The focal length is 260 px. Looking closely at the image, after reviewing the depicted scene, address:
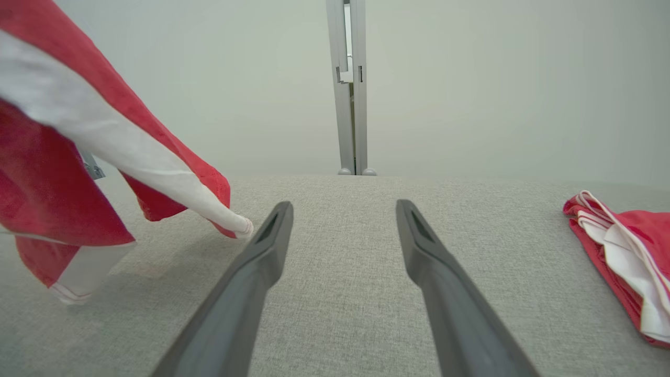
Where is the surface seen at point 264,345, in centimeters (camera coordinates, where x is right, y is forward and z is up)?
(-5.0, 18.2, -11.3)

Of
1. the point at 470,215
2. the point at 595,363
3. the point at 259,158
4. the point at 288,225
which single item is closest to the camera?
the point at 288,225

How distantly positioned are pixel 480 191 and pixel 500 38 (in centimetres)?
37.7

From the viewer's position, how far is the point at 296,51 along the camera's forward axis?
0.604 meters

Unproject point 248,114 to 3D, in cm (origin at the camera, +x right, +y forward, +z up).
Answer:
(-23.9, 71.6, 20.1)

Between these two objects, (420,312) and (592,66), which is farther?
(592,66)

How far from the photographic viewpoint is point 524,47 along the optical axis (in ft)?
1.650

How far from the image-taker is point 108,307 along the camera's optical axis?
0.723ft

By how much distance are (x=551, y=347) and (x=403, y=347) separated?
0.321ft

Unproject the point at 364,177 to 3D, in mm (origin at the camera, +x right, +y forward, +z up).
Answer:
(46, 406, 15)

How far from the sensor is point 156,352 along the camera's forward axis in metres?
0.184

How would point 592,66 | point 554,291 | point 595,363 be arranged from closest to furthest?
point 595,363
point 554,291
point 592,66

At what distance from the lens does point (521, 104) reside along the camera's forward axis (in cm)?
55.4

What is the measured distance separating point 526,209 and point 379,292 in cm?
21.0

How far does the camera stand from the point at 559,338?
6.63 inches

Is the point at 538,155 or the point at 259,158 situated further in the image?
the point at 259,158

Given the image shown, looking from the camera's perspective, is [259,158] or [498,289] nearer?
[498,289]

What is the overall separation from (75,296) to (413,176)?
66.5 cm

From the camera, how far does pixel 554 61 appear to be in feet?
1.646

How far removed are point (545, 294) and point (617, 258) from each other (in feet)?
0.228

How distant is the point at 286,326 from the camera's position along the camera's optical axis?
0.632 feet

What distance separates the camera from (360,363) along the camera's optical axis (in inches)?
6.58

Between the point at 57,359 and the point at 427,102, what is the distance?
2.239 ft
